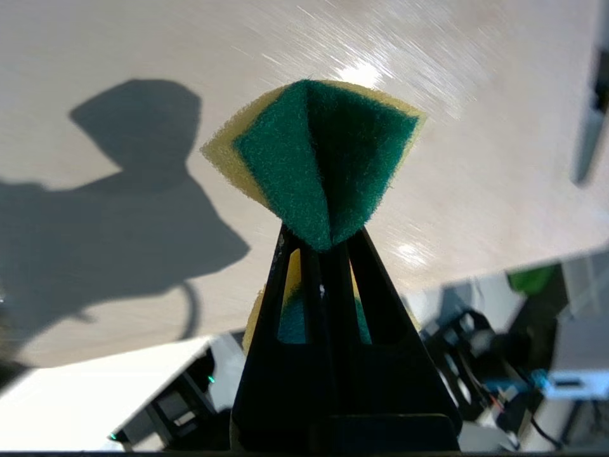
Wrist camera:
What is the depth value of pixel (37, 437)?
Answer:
Roughly 13 inches
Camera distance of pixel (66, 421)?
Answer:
Roughly 14 inches
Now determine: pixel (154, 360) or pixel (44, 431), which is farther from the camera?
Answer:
Pixel (154, 360)
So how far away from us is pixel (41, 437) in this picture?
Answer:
Roughly 13 inches
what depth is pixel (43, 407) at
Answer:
Roughly 13 inches
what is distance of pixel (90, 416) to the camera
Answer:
Roughly 14 inches
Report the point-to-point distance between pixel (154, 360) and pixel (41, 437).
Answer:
Roughly 4 inches
